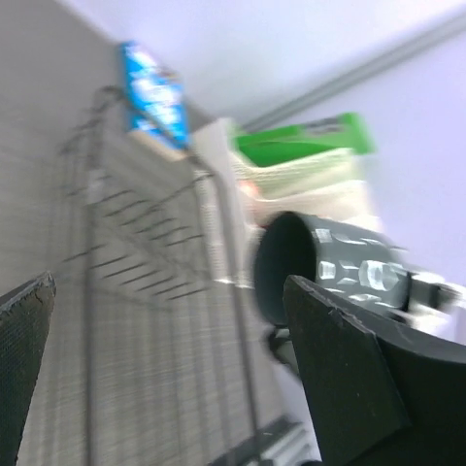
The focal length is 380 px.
How far to go forward till I'm level with the rack at x=151, y=291? [meters] No need to be exact. Just the number.
Answer: 0.20
how much do we shift the wrist sideways to center the fingers on the rack at x=151, y=291
[meters] No need to be exact. Just the number. Positive means right.
Answer: -0.04
Tool tip moves 0.1 m along its heading. Still short of the mug at x=326, y=267 afterwards? Answer yes or no.
Answer: no
If you want to line up with the mug at x=326, y=267, is it a left or a right move?
Answer: right
